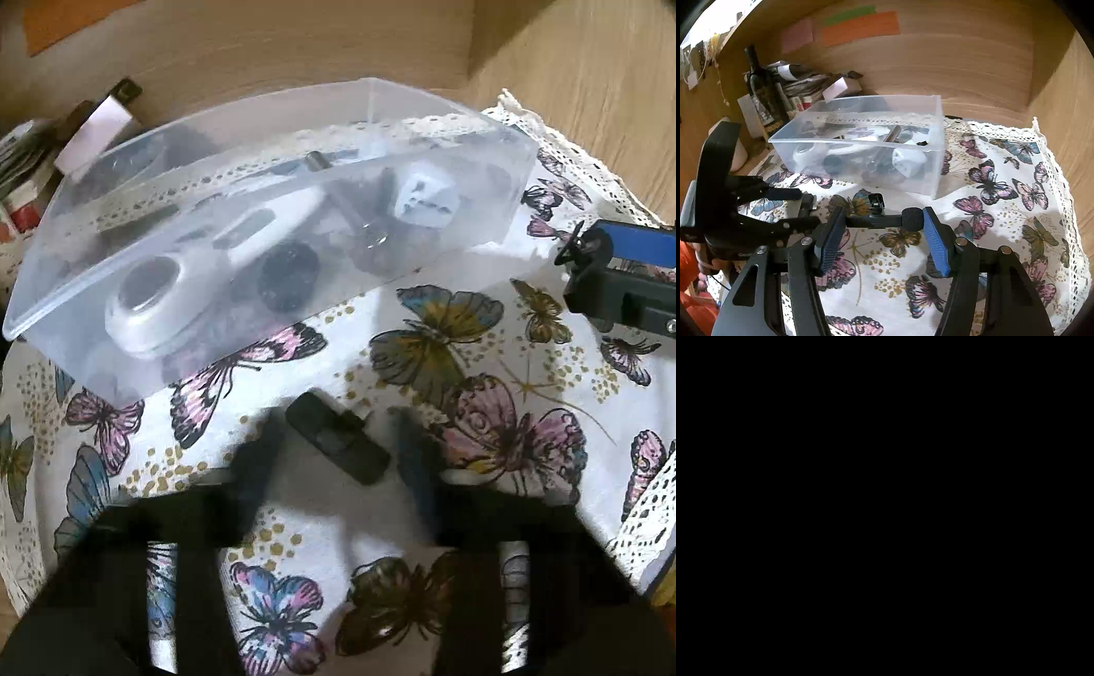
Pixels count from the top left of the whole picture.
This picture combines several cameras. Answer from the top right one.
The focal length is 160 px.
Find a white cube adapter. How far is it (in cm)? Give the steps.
Location: (907, 163)
Endpoints: (892, 161), (923, 165)
Apparent size = √((923 − 892)² + (165 − 161)²) = 31 px
Physical size ≈ 3.3 cm
Distance = focal length × physical size ÷ apparent size = 160 × 3.3 ÷ 31 = 17.0 cm
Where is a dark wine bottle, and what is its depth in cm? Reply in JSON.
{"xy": [760, 92], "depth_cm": 25.3}
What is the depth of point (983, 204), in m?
0.166
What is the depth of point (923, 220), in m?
0.112
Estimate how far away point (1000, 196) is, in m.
0.169
